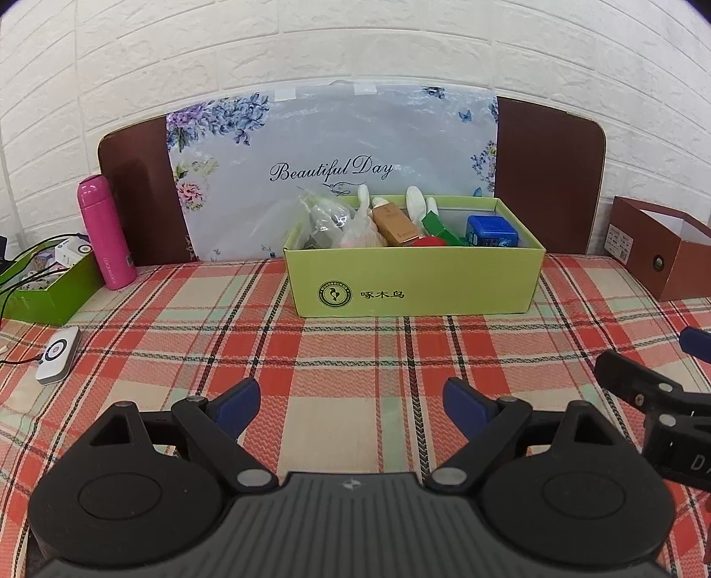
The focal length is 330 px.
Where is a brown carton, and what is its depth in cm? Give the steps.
Location: (393, 222)
Endpoints: (381, 233), (406, 215)
Apparent size = √((406 - 381)² + (233 - 215)²) = 31 px
Physical size ≈ 3.7 cm
Distance from the camera = focal length · physical size / apparent size = 330 · 3.7 / 31 = 39.4 cm
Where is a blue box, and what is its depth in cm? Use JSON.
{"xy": [491, 230], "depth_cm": 36.6}
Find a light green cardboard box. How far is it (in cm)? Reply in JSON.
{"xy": [413, 285], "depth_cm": 33.9}
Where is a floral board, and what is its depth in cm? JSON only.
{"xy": [329, 169], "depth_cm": 43.4}
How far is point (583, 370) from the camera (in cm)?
28.2
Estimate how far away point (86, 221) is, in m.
0.397
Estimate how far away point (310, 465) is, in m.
0.230
